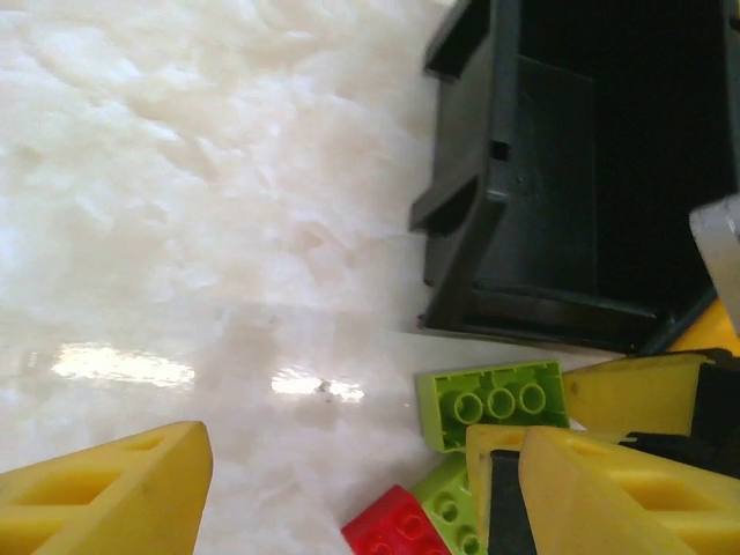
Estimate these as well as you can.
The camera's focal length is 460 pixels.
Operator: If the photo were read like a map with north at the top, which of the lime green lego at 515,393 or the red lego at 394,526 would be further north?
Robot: the lime green lego
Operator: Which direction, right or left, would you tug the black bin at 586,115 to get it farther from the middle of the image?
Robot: right
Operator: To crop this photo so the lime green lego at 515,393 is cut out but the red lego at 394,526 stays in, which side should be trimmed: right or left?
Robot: right
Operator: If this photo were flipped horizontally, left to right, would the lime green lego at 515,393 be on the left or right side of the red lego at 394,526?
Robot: left
